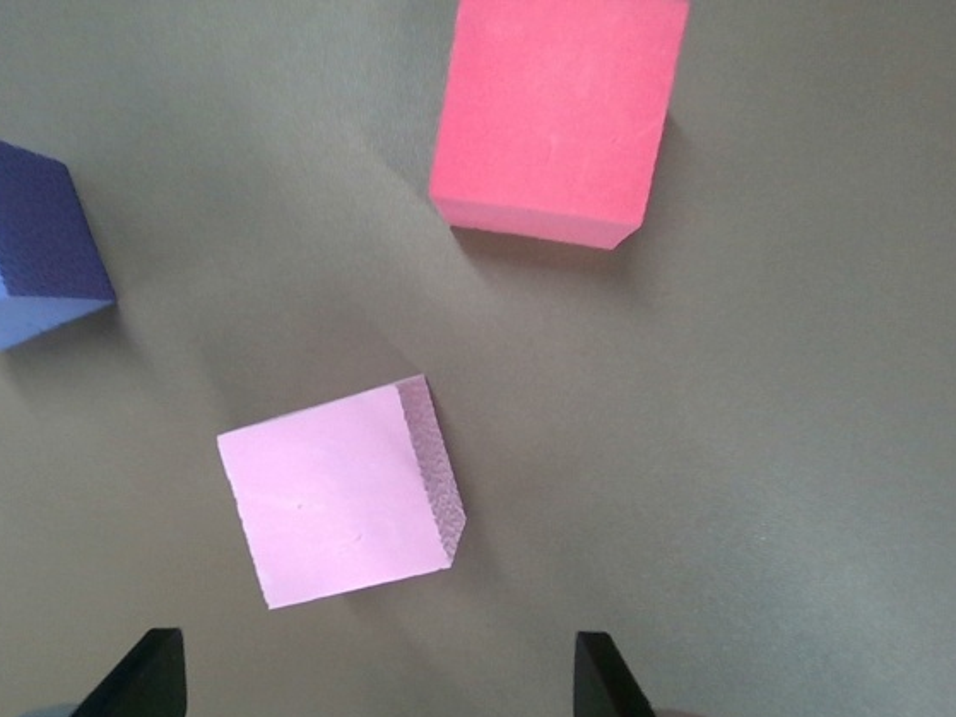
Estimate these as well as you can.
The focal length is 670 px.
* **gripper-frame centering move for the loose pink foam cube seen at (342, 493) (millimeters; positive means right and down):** -14, -35
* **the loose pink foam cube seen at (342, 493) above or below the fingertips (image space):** above
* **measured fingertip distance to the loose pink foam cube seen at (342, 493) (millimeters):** 60
